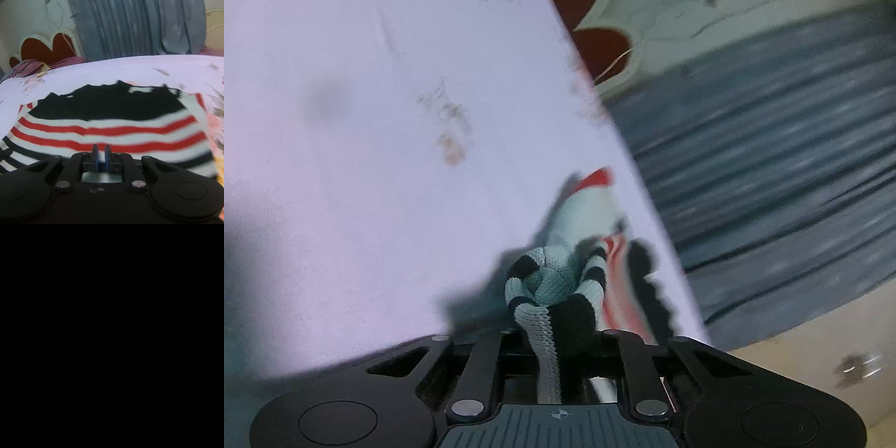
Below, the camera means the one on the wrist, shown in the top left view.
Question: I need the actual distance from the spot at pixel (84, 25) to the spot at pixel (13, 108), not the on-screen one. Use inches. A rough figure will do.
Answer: 53 inches

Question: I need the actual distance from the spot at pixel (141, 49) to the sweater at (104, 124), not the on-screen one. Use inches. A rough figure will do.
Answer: 55 inches

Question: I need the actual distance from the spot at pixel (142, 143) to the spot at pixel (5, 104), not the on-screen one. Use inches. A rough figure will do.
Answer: 23 inches

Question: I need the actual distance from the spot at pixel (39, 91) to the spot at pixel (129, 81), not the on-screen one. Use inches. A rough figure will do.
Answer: 13 inches

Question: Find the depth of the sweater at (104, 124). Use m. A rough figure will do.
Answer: 0.24 meters

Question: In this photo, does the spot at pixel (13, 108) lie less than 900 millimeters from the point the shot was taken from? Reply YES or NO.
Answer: YES

